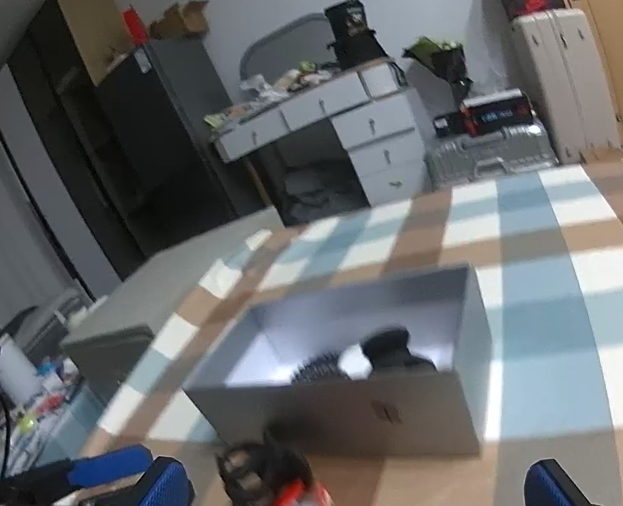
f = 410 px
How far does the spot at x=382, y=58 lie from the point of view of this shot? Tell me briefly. Approximately 5.3 ft.
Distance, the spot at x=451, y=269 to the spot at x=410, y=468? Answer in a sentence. The distance is about 0.4 ft.
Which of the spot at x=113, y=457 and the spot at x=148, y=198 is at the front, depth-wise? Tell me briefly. The spot at x=113, y=457, by the look of it.
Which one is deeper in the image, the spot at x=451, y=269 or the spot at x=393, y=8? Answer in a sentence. The spot at x=393, y=8 lies farther out.
